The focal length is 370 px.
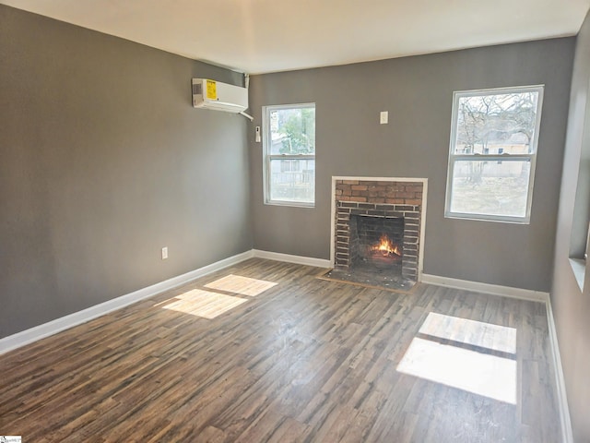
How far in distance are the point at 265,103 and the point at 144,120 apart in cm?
172

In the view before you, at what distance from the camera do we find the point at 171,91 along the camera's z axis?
376cm

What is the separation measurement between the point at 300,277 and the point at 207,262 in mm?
1130

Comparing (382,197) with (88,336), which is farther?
(382,197)

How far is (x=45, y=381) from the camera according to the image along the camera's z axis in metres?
2.34

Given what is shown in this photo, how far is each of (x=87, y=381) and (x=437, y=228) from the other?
3.41m

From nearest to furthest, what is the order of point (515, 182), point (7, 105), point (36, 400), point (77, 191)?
point (36, 400), point (7, 105), point (77, 191), point (515, 182)

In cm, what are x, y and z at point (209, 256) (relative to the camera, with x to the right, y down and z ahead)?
(-102, 42, 448)

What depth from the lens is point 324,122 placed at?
14.6 feet

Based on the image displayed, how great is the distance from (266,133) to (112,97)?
6.75ft

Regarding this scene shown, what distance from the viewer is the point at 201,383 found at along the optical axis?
232 centimetres

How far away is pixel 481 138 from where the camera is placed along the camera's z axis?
3703mm

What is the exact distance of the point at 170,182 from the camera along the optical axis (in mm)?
3885

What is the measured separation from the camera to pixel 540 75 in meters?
3.33

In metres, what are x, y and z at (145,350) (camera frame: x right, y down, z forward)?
(-1.09, 0.94, 2.71)

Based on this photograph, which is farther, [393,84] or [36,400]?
[393,84]

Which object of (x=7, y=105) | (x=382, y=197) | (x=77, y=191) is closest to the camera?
(x=7, y=105)

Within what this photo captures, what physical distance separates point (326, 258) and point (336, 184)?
0.96m

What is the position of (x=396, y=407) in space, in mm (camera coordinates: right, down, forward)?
(573, 1045, 2098)

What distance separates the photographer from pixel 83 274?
314cm

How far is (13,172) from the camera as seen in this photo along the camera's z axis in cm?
264

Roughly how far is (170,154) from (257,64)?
1440 mm

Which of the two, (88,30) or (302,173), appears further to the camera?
(302,173)
